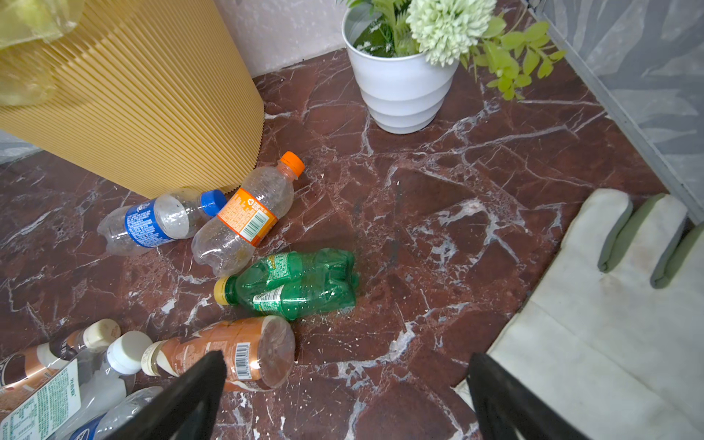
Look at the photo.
To push the brown bottle near (x=255, y=343) toward the white work glove, should I put my hand on the left or right side of the brown bottle near (x=255, y=343), as seen from the camera?
Left
If the picture were rotated 270 degrees clockwise, would the white work glove appear below or above the crushed green bottle near (x=294, y=285)?
Above
